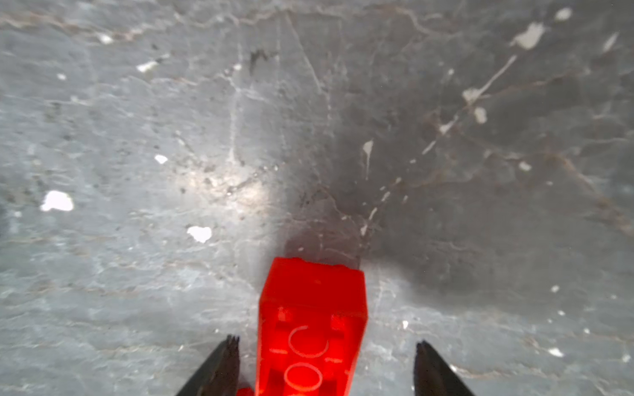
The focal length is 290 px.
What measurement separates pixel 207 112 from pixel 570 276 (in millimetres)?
131

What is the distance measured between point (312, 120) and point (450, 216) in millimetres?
53

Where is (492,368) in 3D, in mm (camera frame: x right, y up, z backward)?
(74, -66, -118)

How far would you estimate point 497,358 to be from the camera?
116 mm

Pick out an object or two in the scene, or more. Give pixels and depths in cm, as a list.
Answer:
- loose red brick [311,356]: 9.1 cm

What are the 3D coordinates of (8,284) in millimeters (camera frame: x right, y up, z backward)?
(-127, -33, -125)

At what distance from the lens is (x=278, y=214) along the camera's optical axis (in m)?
0.10

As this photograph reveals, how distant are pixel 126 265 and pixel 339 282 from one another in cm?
8.2

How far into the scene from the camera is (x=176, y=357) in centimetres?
13.4

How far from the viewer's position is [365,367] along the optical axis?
0.12 meters

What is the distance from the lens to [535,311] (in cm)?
10.4

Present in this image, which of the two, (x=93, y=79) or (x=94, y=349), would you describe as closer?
(x=93, y=79)

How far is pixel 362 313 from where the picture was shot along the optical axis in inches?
3.49

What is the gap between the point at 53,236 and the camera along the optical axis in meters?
0.11

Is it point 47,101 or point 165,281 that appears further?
point 165,281

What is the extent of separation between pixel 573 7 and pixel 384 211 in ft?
0.22

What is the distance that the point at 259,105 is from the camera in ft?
0.27
